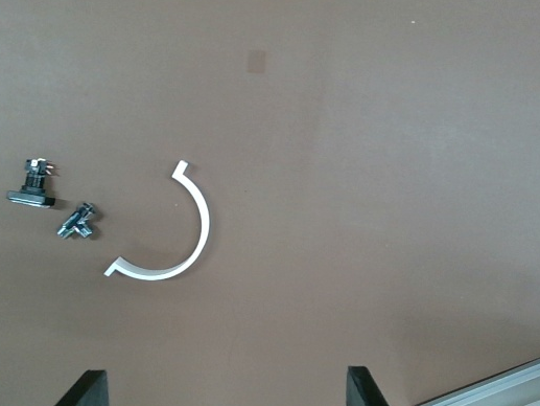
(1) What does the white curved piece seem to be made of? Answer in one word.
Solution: Plastic
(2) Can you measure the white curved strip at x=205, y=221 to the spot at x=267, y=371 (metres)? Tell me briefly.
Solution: roughly 0.249 m
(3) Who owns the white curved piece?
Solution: Can't tell from the photo
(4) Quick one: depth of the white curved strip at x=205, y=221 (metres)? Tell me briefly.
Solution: The camera is 0.562 m from the white curved strip at x=205, y=221.
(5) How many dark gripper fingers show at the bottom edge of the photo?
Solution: Two
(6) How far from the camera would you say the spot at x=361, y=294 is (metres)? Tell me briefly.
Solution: Approximately 0.593 m.
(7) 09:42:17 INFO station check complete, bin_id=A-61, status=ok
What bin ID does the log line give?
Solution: The log line gives the bin ID as A-61.
